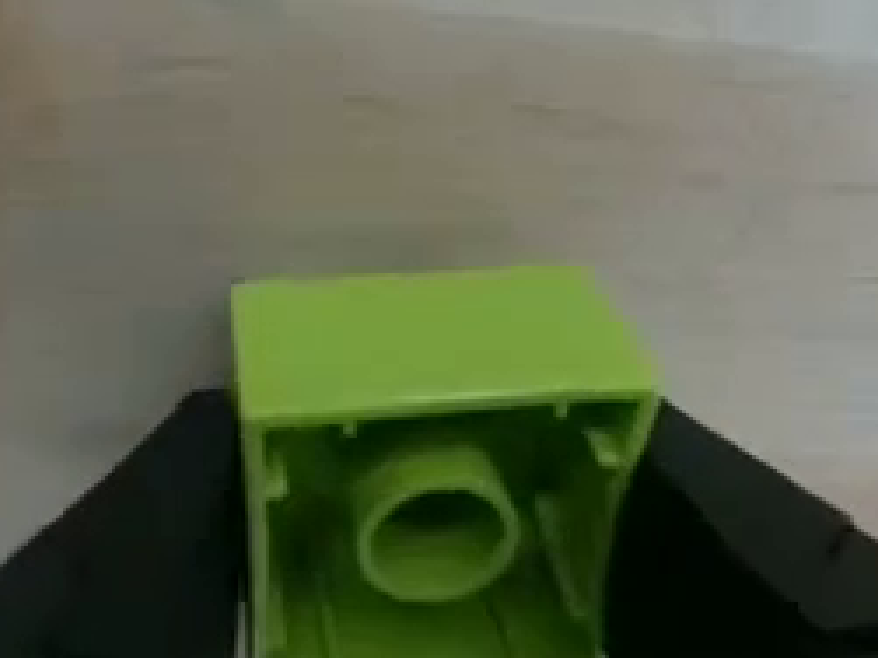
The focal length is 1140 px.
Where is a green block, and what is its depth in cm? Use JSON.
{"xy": [445, 386], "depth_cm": 8.4}
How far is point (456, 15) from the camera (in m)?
0.093
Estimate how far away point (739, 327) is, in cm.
11.1
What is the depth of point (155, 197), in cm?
9.8
